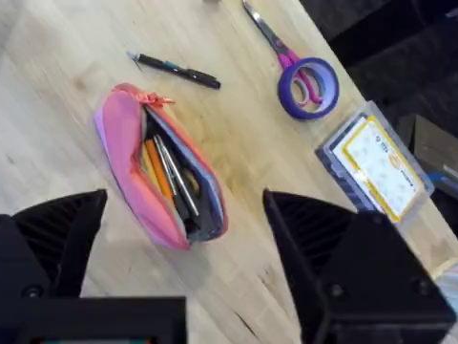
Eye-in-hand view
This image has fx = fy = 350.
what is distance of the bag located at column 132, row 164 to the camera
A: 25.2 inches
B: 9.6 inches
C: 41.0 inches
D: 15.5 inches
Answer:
D: 15.5 inches
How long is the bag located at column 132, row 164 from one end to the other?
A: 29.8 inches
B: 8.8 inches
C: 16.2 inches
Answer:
B: 8.8 inches
